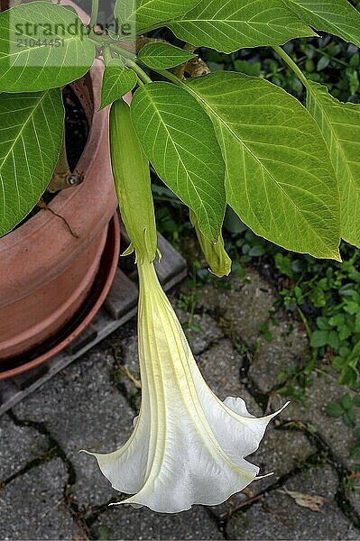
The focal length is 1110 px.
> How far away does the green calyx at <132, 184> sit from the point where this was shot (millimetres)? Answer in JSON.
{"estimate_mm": 759}
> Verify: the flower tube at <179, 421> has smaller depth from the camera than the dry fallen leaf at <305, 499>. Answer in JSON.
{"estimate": true}
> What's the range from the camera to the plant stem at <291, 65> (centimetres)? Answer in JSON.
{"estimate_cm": 82.4}
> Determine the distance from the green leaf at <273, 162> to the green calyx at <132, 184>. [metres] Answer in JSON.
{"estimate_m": 0.098}
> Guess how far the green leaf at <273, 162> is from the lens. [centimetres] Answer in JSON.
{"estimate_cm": 74.2}
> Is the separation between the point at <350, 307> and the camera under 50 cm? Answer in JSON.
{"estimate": false}
